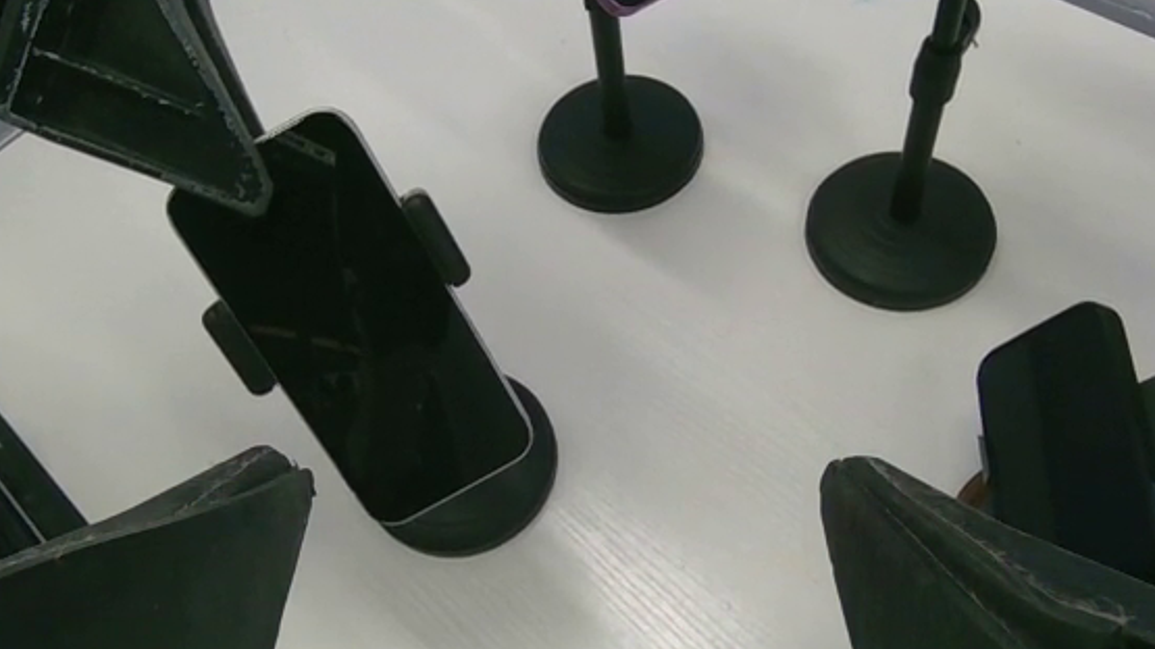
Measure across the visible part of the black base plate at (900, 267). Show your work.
True size: about 11.0 cm
Edge pixels: (806, 231), (995, 231)
Size in the image = 995 - 806 = 189 px
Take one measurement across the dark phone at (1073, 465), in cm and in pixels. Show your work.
True size: about 7.1 cm
Edge pixels: (992, 485), (1152, 446)
Size in the image = sqrt((1152 - 992)^2 + (485 - 446)^2) = 165 px
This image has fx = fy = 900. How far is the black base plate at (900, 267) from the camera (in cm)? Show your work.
Depth = focal length * true size / size in the image = 900 * 11.0 / 189 = 52.4 cm
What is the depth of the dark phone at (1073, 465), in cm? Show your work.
Depth = focal length * true size / size in the image = 900 * 7.1 / 165 = 38.7 cm
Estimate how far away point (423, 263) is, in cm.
31.4
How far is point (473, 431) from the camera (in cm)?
33.4
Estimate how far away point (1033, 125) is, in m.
0.58
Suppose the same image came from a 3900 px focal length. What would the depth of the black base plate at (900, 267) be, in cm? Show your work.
Depth = focal length * true size / size in the image = 3900 * 11.0 / 189 = 227.0 cm
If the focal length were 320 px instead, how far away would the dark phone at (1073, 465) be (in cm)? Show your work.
Depth = focal length * true size / size in the image = 320 * 7.1 / 165 = 13.8 cm
